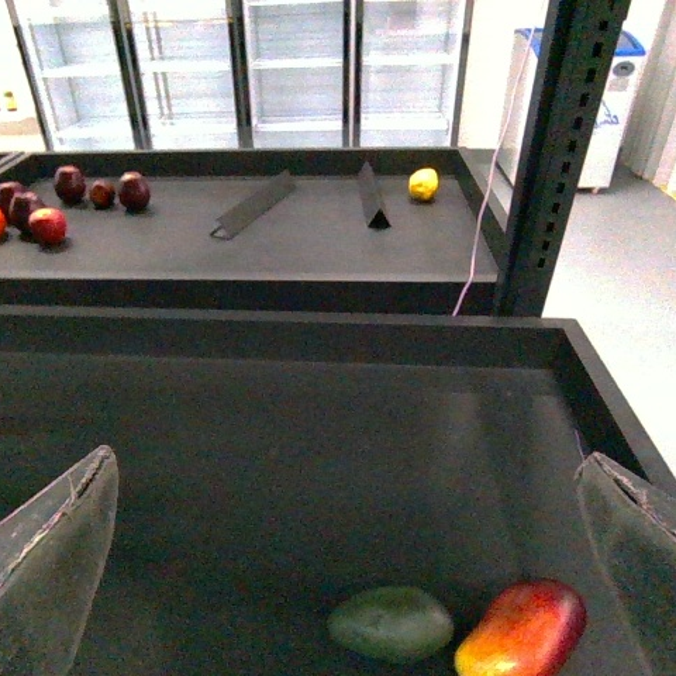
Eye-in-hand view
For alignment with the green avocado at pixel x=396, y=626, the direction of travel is right.
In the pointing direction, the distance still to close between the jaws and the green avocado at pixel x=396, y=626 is 7.7 in.
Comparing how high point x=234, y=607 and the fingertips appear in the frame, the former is lower.
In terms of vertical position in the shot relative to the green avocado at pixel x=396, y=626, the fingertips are further up.
